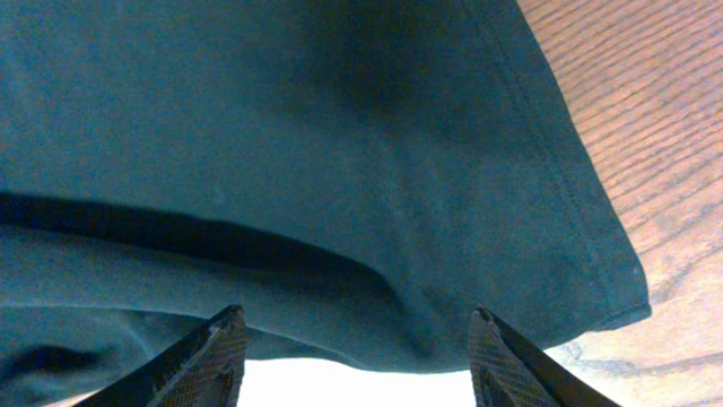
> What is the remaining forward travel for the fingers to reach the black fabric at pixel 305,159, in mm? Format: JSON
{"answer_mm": 101}
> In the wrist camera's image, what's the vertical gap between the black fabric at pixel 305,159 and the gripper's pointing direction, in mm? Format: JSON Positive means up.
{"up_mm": 15}
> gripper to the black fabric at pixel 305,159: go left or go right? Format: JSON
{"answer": "left"}
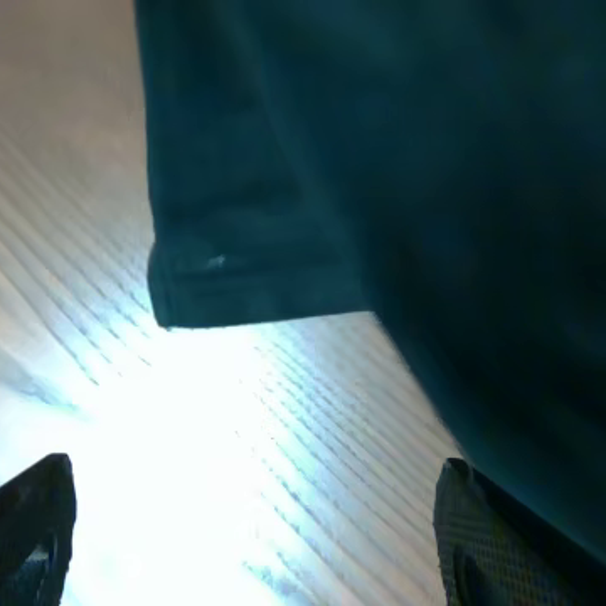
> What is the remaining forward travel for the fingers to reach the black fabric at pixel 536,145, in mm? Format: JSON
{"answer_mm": 94}
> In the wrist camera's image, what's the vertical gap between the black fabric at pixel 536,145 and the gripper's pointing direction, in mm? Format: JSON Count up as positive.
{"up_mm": 46}
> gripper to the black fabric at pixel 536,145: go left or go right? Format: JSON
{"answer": "right"}
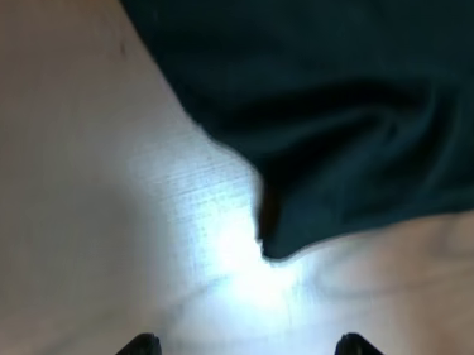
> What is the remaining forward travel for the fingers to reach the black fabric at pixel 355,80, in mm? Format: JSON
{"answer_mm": 162}
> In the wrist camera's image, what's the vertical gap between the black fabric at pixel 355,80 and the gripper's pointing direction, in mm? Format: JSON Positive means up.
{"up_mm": 36}
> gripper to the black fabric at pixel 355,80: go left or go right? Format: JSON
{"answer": "right"}
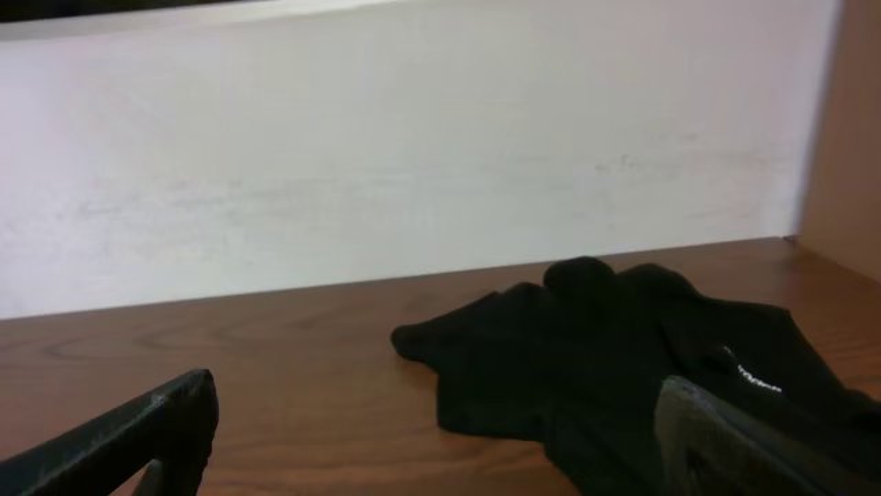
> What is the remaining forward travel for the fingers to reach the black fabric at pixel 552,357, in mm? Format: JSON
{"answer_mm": 258}
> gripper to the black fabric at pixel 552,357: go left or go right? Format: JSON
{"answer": "right"}
